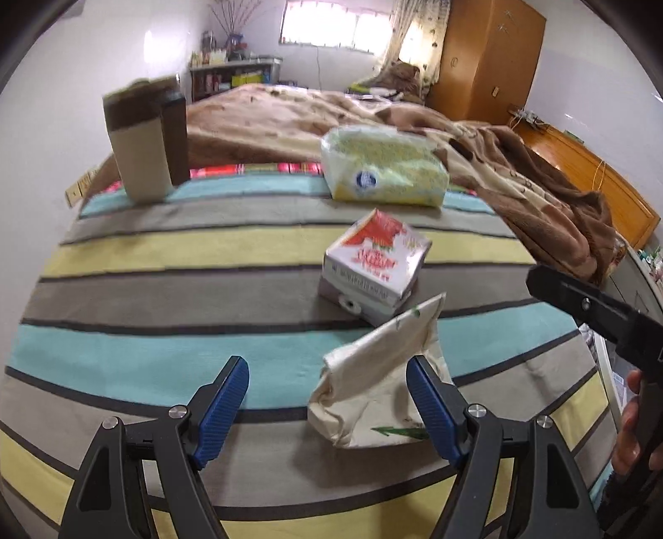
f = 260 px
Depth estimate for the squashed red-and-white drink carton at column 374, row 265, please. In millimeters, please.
145 millimeters
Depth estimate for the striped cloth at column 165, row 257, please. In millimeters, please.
171 millimeters
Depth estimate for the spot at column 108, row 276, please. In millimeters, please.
148 millimeters
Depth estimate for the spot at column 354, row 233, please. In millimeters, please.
164 millimeters
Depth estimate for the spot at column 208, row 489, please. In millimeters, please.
75 millimeters
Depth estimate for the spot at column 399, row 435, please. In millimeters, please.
88 millimeters
